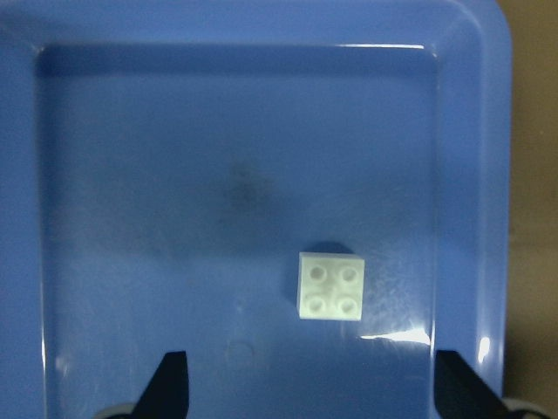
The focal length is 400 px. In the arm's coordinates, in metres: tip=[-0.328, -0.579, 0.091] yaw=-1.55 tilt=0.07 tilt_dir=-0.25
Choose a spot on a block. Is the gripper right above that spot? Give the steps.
Block: at (330, 277)
Spot straight below the gripper: (300, 304)
Gap right in the image ≈ 0.017 m
Gap up in the image ≈ 0.016 m
Image right, in the arm's axes = (cos(yaw), sin(yaw)) = (cos(-1.55), sin(-1.55)) = (0.021, -1.000)
Image up, in the arm's axes = (-sin(yaw), cos(yaw)) = (1.000, 0.021)
Move = gap right × image right + gap up × image up = 0.017 × (0.021, -1.000) + 0.016 × (1.000, 0.021) = (0.016, -0.017) m
New position = tip + move = (-0.328, -0.579) + (0.016, -0.017) = (-0.312, -0.596) m
Distance to move = √(0.016² + (-0.017)²) = 0.023 m
Lined up (within 0.02 m)? 0.023 ≥ 0.02, so no
